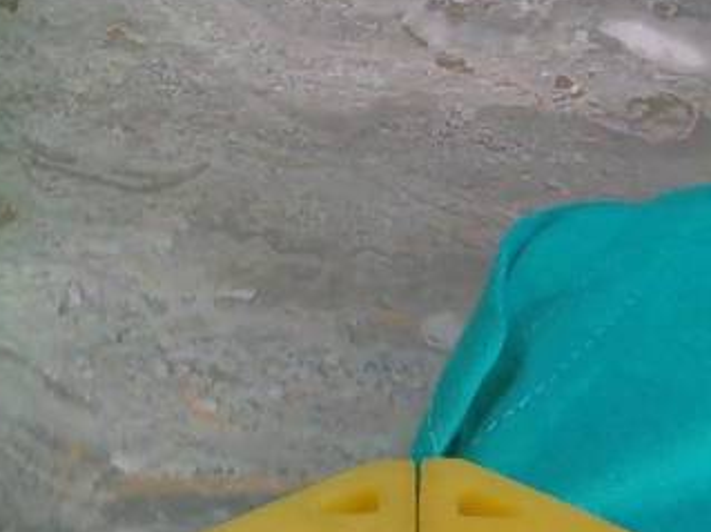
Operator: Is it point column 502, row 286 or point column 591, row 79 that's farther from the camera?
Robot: point column 591, row 79
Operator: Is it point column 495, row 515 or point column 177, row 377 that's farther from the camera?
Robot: point column 177, row 377
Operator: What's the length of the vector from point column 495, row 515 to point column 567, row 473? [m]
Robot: ~0.12 meters
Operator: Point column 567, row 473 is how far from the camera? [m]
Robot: ~0.19 meters
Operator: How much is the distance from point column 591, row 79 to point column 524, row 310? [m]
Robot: ~0.09 meters
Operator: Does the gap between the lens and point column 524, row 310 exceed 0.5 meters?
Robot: no
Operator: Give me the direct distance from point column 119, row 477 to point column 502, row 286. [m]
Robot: ~0.10 meters
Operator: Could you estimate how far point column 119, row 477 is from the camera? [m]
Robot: ~0.21 meters
